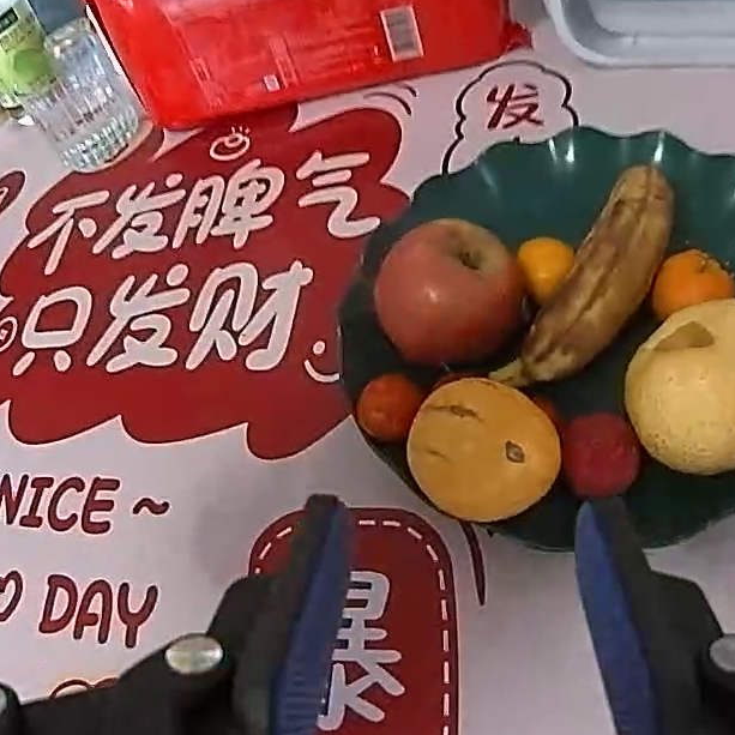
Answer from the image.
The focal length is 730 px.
**Question:** Up or down in the image: which way must the large orange fruit seen at column 486, row 446 move to reach the browned banana seen at column 610, row 272?
**Answer:** Up.

**Question:** In this photo, would you say the browned banana seen at column 610, row 272 is down or up from the yellow pear seen at column 703, row 386?
**Answer:** Up.

**Question:** Which direction, right or left, gets the red apple seen at column 447, row 289 over to the browned banana seen at column 610, row 272?
**Answer:** Right.

**Question:** When the yellow pear seen at column 703, row 386 is moved to the large orange fruit seen at column 486, row 446, does it go right or left in the photo?
**Answer:** Left.

**Question:** Picture-wise, does getting the red apple seen at column 447, row 289 to the large orange fruit seen at column 486, row 446 require moving it down or up?
**Answer:** Down.

